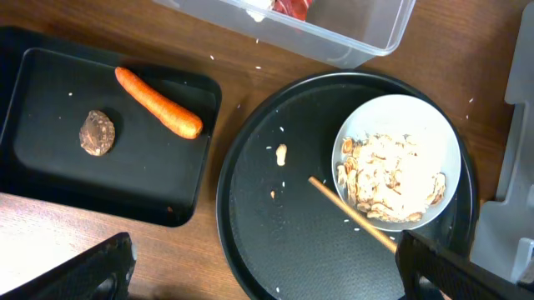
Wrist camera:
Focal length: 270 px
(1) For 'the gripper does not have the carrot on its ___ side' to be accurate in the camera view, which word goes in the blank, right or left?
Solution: Right
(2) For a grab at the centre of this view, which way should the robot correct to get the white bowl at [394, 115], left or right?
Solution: Right
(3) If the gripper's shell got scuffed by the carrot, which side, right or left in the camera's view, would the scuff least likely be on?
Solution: Right
